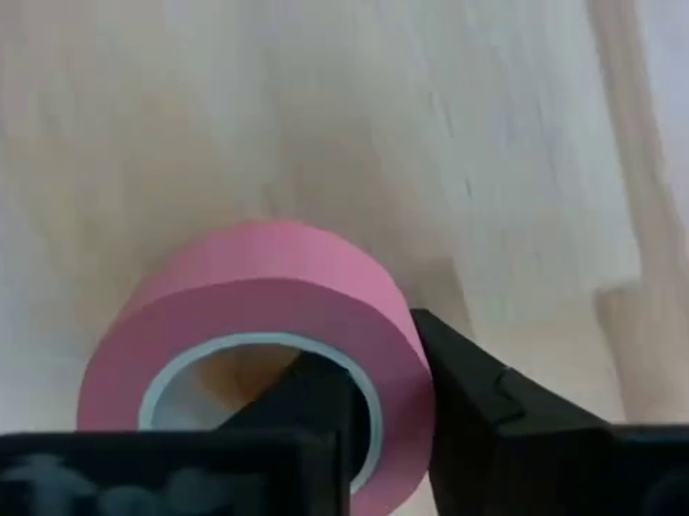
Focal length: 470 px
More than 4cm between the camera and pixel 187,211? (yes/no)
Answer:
yes
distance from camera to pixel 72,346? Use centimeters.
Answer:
approximately 11.5cm
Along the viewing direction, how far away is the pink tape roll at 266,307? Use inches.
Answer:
approximately 2.8in
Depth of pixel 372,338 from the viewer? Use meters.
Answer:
approximately 0.075m
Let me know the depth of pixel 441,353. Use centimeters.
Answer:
approximately 8.1cm
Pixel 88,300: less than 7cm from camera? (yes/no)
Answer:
no
